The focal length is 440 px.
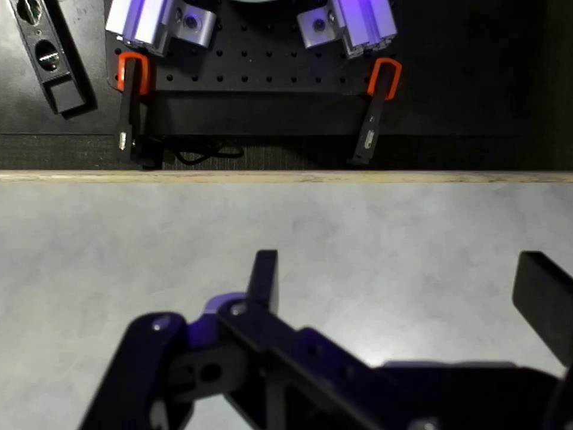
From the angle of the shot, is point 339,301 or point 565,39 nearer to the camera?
point 339,301

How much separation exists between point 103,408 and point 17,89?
1.649 feet

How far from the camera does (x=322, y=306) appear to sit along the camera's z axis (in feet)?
1.511

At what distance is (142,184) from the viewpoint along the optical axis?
45.9 cm

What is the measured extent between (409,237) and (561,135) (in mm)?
1093

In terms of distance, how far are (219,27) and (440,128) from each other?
10.16 inches

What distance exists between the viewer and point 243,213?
0.457 meters

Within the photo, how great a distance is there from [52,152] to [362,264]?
3.544ft

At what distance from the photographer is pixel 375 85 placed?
0.454 m

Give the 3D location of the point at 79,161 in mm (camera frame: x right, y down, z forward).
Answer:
(-561, -145, 1234)

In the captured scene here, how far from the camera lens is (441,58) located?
0.463 meters

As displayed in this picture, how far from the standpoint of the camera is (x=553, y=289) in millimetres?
130

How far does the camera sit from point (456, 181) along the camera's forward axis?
0.450m

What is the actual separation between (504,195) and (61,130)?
1.562 ft

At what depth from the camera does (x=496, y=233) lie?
0.453 m

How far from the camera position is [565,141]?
4.137 feet

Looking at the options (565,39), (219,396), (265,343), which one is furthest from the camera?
(565,39)

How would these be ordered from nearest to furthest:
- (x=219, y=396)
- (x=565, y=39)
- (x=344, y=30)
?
(x=344, y=30), (x=219, y=396), (x=565, y=39)

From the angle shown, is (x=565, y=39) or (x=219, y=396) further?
(x=565, y=39)

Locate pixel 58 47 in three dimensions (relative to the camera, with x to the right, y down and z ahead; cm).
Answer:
(-23.4, -17.3, 47.1)

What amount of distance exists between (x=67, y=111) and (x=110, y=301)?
20.6cm

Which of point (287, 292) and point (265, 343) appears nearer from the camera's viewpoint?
point (265, 343)

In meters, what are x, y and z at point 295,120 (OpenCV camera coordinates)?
(0.010, -0.103, 0.478)
